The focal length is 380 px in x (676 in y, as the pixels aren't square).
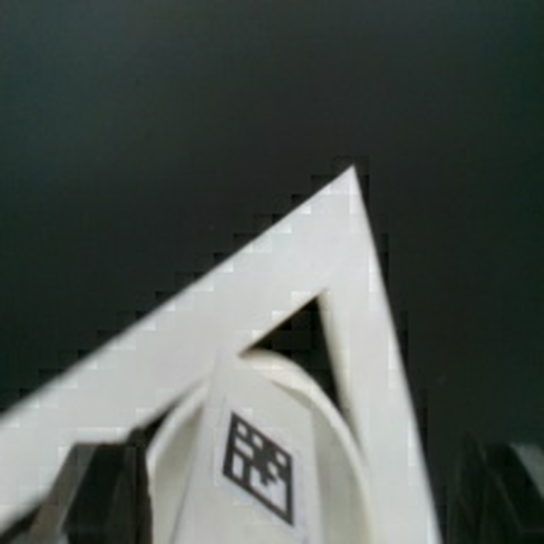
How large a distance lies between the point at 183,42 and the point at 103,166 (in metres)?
0.046

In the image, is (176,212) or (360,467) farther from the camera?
(176,212)

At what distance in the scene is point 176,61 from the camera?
0.167m

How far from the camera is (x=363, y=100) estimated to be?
169 millimetres

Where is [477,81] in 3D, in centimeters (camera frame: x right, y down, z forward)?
(8.9, -4.6, 17.0)

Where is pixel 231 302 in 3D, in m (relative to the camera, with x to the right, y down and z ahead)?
(-0.016, 0.007, 0.137)

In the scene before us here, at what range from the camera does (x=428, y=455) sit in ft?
0.555

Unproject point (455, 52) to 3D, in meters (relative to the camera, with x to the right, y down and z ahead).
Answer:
(0.079, -0.053, 0.170)

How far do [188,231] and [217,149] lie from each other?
24 millimetres

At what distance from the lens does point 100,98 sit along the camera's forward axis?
166 mm

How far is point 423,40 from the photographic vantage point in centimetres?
17.0

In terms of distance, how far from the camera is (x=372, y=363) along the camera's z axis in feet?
0.456

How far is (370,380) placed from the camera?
13.9cm

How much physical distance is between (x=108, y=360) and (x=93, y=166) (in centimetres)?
5.6

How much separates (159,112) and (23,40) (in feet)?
0.199

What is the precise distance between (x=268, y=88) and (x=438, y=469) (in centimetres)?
12.0

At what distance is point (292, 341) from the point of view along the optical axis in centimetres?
15.8

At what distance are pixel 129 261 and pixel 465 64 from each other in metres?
0.154

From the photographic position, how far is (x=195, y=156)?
0.548 feet

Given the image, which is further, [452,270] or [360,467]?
[452,270]

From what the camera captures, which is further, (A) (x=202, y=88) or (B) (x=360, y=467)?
(A) (x=202, y=88)
